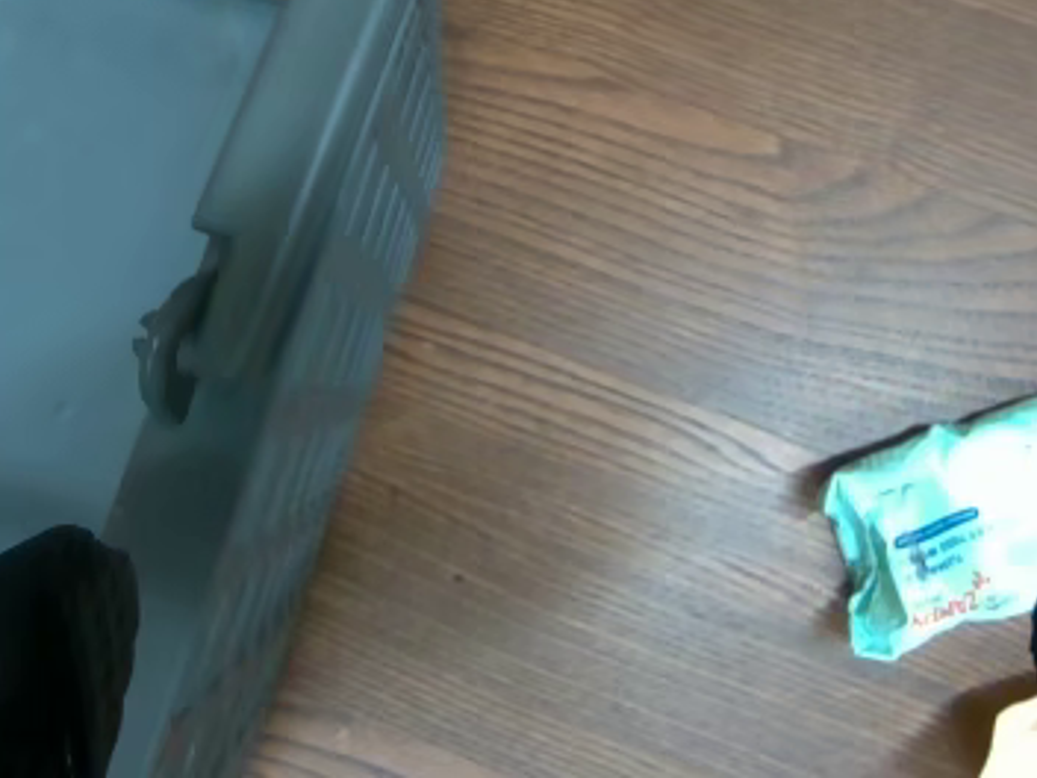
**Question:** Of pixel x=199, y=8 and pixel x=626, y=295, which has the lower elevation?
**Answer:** pixel x=626, y=295

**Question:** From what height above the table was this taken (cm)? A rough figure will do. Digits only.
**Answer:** 40

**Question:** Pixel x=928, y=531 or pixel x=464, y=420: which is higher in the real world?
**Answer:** pixel x=928, y=531

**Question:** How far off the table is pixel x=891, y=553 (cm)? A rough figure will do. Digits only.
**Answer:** 3

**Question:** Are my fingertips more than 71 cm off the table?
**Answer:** no

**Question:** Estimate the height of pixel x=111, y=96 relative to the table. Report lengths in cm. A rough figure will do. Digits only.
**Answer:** 2

